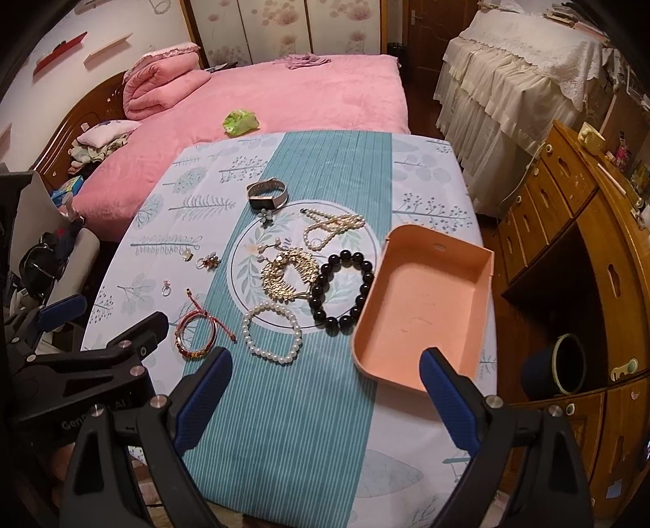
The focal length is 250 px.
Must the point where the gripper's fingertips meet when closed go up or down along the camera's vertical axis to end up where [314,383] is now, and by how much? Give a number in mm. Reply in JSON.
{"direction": "down", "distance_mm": 73}

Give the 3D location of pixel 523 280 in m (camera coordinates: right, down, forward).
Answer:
(0.810, 0.001, 0.786)

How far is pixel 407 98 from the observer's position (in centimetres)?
186.1

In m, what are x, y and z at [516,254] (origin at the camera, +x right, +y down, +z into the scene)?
(0.803, -0.107, 0.818)

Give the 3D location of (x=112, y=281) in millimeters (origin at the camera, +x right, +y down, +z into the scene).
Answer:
(-400, 3, 340)

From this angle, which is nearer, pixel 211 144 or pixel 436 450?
pixel 436 450

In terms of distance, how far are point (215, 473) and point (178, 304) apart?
0.754ft

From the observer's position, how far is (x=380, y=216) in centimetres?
34.2

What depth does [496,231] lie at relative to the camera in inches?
40.88

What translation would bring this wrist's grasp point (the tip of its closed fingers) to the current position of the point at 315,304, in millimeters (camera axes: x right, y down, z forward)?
(-12, -9, 149)

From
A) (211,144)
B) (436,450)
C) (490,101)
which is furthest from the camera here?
(490,101)

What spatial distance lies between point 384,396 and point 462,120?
5.000ft

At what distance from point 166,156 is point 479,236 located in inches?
42.41

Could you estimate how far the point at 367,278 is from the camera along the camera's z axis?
286 millimetres

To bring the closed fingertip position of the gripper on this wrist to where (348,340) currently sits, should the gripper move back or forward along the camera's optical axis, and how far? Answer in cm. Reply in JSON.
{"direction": "forward", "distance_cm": 13.7}

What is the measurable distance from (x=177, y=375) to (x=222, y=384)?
0.734 feet

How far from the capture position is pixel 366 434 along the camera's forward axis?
21.6 cm

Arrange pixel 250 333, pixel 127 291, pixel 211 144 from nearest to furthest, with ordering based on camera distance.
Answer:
pixel 250 333 → pixel 127 291 → pixel 211 144

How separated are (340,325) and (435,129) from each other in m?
1.97

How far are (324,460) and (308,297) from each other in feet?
0.61

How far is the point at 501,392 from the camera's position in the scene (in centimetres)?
75.0

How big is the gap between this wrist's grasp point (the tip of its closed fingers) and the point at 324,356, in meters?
0.14

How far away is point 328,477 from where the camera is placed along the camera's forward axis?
19.6 centimetres

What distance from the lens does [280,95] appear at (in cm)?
90.1

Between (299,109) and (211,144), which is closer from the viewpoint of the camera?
(211,144)

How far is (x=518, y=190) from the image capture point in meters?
0.78

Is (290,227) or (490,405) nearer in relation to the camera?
(490,405)
